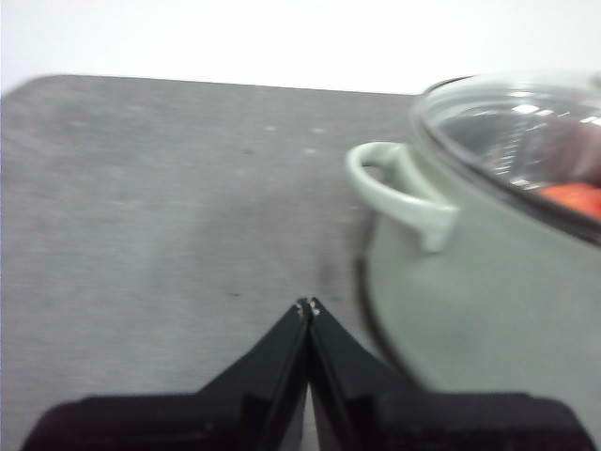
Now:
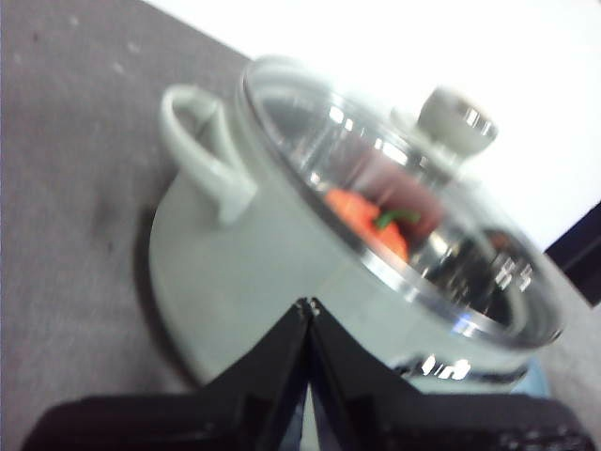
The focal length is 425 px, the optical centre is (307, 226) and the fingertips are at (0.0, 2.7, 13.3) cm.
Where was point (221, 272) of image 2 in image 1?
[442, 300]
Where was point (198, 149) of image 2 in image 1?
[388, 190]
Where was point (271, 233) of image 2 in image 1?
[486, 249]
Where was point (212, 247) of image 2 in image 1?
[426, 276]
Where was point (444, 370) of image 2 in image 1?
out of view
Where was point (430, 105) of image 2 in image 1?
out of view
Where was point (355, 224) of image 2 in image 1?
[584, 214]
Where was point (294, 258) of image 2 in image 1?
[520, 270]
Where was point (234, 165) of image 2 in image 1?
[428, 195]
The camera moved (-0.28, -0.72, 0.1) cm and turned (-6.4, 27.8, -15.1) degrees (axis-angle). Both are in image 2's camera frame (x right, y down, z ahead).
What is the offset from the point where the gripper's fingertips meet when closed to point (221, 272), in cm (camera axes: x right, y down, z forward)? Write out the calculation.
In image 1: (442, 300)
Lens distortion: small, but the shift is too small to rely on once the turn is undone
Depth ≈ 21.4 cm
Right of the camera = (x − centre x) × depth ÷ focal length = (221 − 307) × 21.4 ÷ 425 = -4.3 cm
Down from the camera = (y − centre y) × depth ÷ focal length = (272 − 226) × 21.4 ÷ 425 = 2.3 cm
From the fingertips = (right, down, depth) − fingertips = (-4.3, 2.3, 21.4) − (0.0, 2.7, 13.3) = (-4.3, -0.4, 8.1) cm
If I closed now, would that point be between the fingertips? no
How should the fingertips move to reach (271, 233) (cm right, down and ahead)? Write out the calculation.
In image 1: (486, 249)
Lens distortion: small
Corrected for the turn = (486, 249) rotated by (6.4, -27.8, 15.1) degrees = (267, 217)
Shift in y = 217 − 233 = -16 px
Pixels from centre = 217 − 226 = -9 px
Depth = (focal length × move down − pixels from centre × move ahead) ÷ shift = (425 × (-0.72) − (-9) × 0.1) ÷ (-16) = (-306 − (-0.9)) ÷ (-16) = -305.1 ÷ (-16) = 19.1 cm
Right of the camera = (x − centre x) × depth ÷ focal length = (271 − 307) × 19.1 ÷ 425 = -1.6 cm
Down from the camera = (y − centre y) × depth ÷ focal length = (233 − 226) × 19.1 ÷ 425 = 0.3 cm
From the fingertips = (right, down, depth) − fingertips = (-1.6, 0.3, 19.1) − (0.0, 2.7, 13.3) = (-1.6, -2.4, 5.8) cm
If I closed now, would that point be between the fingertips? no
